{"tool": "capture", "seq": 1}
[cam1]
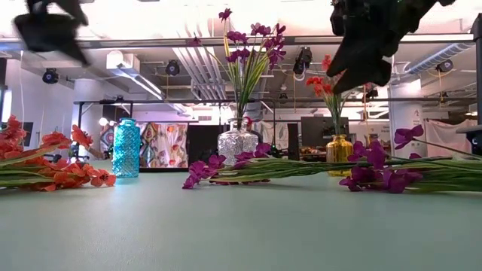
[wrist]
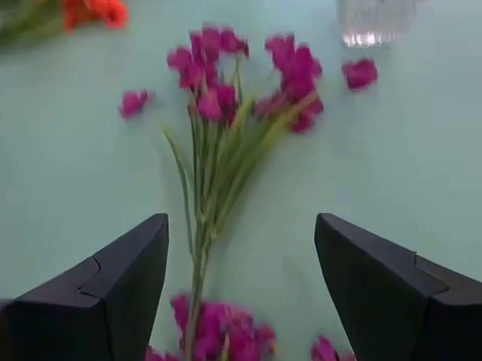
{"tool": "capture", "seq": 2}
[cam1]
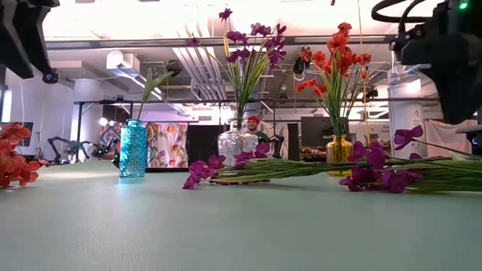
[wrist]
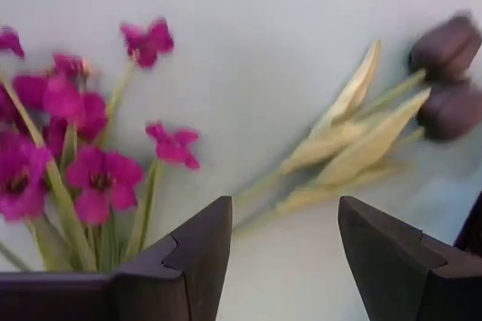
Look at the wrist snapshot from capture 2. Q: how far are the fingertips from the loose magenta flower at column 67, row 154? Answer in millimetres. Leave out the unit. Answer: 121
